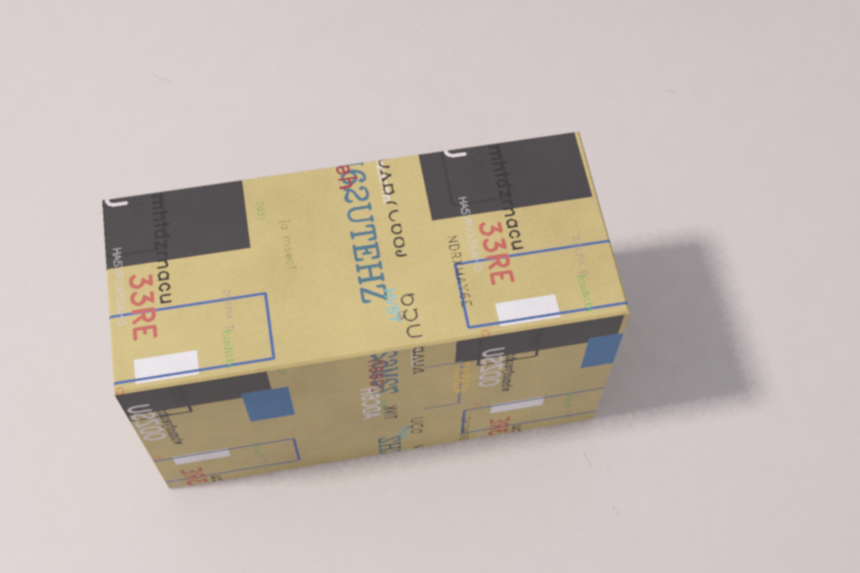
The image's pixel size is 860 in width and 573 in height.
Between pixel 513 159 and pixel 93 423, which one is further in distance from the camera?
pixel 93 423

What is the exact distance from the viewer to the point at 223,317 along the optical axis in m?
0.37

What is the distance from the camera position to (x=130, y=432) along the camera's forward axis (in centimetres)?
44.6

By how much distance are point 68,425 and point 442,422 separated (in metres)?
0.14

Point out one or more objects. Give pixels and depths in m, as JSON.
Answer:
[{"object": "box", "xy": [361, 308], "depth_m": 0.370}]

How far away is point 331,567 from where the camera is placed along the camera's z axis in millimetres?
424

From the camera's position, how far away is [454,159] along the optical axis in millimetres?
395

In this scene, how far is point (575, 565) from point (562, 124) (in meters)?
0.19

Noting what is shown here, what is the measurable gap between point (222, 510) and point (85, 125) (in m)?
0.18

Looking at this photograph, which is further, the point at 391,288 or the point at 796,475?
the point at 796,475

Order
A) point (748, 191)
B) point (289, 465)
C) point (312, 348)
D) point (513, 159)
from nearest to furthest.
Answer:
point (312, 348), point (513, 159), point (289, 465), point (748, 191)

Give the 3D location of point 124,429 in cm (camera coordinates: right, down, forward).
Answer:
(-11.2, 5.2, 44.7)

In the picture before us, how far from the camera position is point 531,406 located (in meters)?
0.43

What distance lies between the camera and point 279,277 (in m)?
0.37

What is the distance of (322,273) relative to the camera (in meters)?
0.38

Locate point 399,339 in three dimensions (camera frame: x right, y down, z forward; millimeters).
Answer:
(-9, 16, 365)

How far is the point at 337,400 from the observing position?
391 millimetres

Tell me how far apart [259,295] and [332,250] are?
0.089 ft
